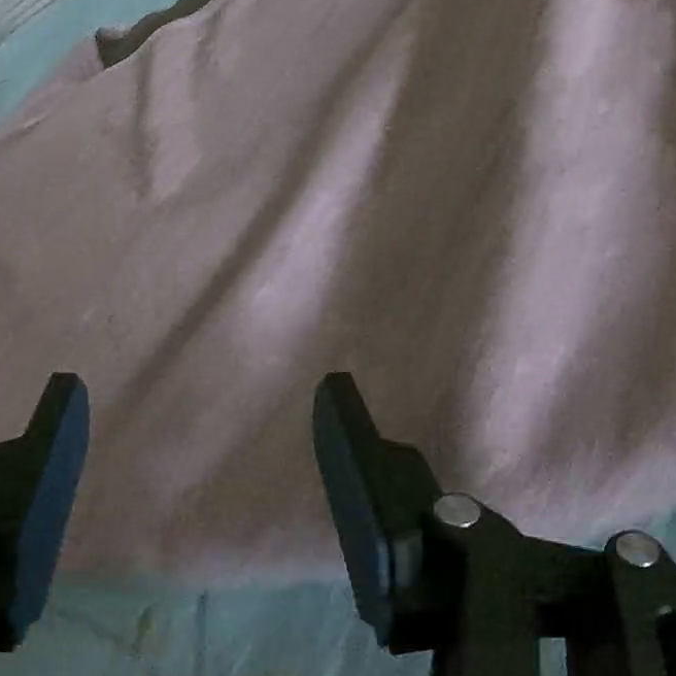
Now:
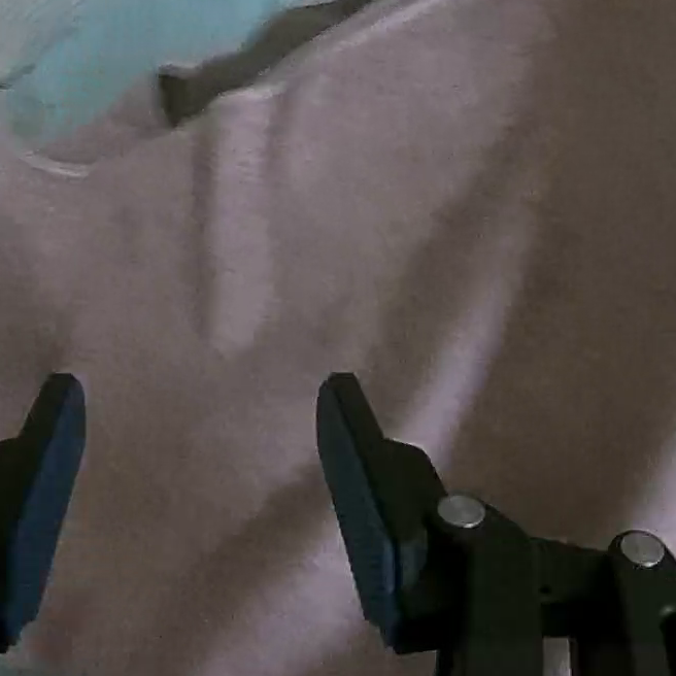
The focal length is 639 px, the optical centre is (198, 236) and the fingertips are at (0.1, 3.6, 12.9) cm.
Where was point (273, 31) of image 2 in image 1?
out of view
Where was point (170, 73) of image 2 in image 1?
[107, 36]
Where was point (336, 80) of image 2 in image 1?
out of view
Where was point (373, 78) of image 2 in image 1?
out of view
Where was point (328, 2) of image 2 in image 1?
out of view
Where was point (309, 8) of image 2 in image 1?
out of view
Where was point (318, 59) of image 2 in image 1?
out of view
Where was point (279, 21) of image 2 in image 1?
out of view
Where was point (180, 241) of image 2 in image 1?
[119, 138]
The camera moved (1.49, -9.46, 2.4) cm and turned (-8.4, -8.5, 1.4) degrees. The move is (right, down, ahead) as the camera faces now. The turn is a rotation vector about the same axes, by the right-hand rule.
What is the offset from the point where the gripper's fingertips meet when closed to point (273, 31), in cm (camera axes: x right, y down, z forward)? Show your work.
Same point in image 1: out of view, so can't triangulate
Depth by eye ~ 29.8 cm
Right of the camera ~ 3.7 cm
Down from the camera ~ -10.0 cm
Offset = (right, down, depth) - fingertips = (3.7, -10.0, 29.8) - (0.1, 3.6, 12.9) = (3.6, -13.6, 16.9) cm
Is that point where the fingertips would close? no
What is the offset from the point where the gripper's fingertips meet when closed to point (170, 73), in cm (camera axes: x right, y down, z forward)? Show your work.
Same point in image 1: (107, 36)
Lens distortion: small
Without the rotation = (107, 36) rotated by (8.4, 8.5, -1.4) degrees = (194, -69)
Parallax in y = -69 - 73 = -142 px
Pixels from centre = -69 - 236 = -305 px
Depth = (focal length * move down - pixels from centre * move ahead) / parallax = (639 * (-9.46) - (-305) * 2.4) / (-142) = (-6044.94 - (-732)) / (-142) = -5312.94 / (-142) = 37.4 cm
Right of the camera ~ -1.7 cm
Down from the camera ~ -9.8 cm
Offset = (right, down, depth) - fingertips = (-1.7, -9.8, 37.4) - (0.1, 3.6, 12.9) = (-1.8, -13.4, 24.5) cm
Is that point where the fingertips would close? no
